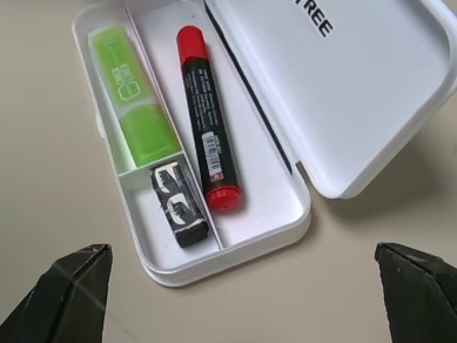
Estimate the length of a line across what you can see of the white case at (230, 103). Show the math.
Actual size ≈ 16.9 cm
Opposite edges: (108, 151), (455, 17)
Size in pixels = √((455 − 108)² + (151 − 17)²) = 372 px
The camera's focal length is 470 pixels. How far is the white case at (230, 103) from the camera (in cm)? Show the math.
Distance = focal length × actual size ÷ size in pixels = 470 × 16.9 ÷ 372 = 21.4 cm
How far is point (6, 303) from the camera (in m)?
0.226
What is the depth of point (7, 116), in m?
0.279
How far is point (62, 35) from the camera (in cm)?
30.4
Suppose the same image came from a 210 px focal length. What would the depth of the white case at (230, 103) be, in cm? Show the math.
Distance = focal length × actual size ÷ size in pixels = 210 × 16.9 ÷ 372 = 9.5 cm
